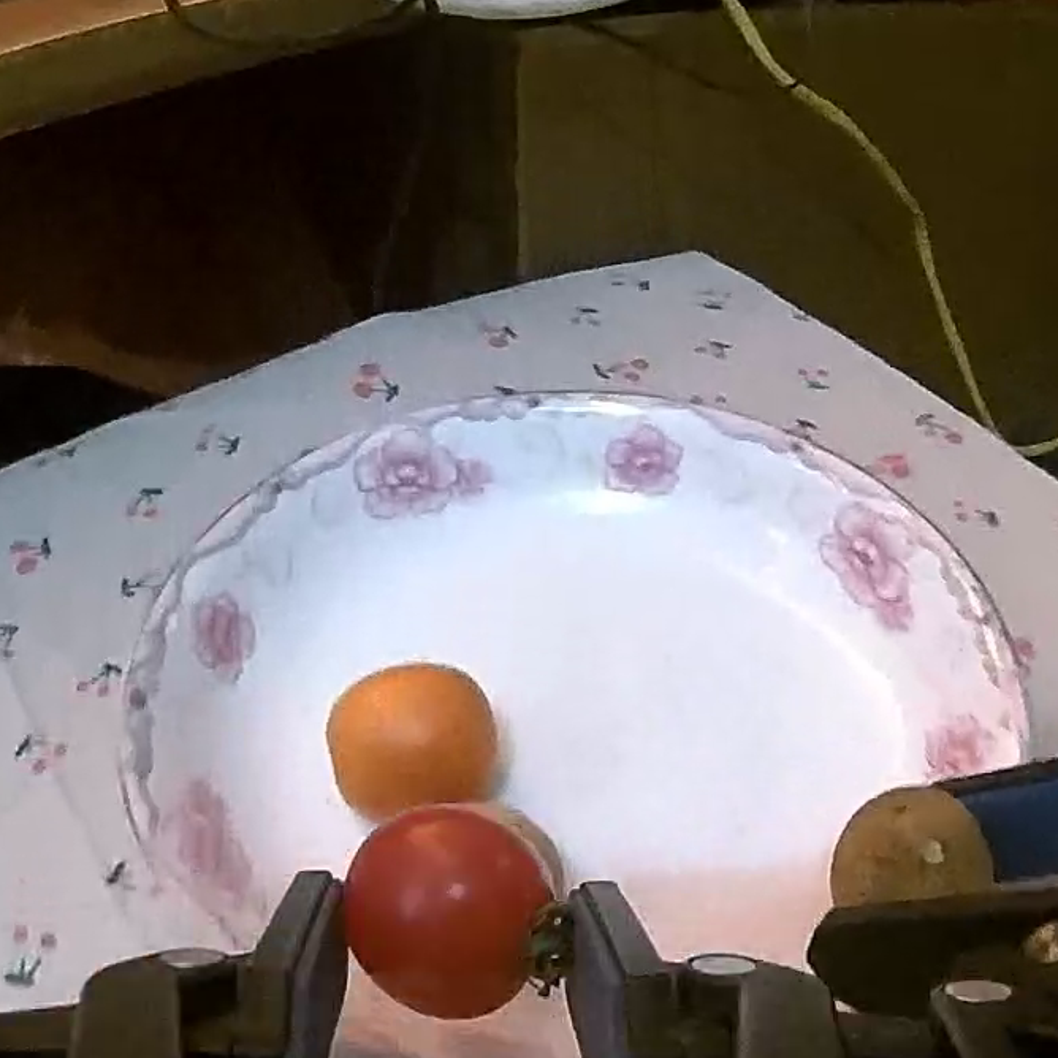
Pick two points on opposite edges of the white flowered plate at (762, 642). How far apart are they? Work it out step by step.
Real size ~ 17.7 cm
Edge pixels: (132, 664), (1021, 686)
Size in pixels = sqrt((1021 - 132)**2 + (686 - 664)**2) = 889 px
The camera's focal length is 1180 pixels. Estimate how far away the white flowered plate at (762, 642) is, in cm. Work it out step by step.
Depth = focal length * real size / size in pixels = 1180 * 17.7 / 889 = 23.5 cm
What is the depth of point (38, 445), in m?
0.380
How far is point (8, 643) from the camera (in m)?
0.281
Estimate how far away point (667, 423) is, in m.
0.280
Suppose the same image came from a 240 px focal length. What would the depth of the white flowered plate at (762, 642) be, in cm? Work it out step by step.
Depth = focal length * real size / size in pixels = 240 * 17.7 / 889 = 4.8 cm
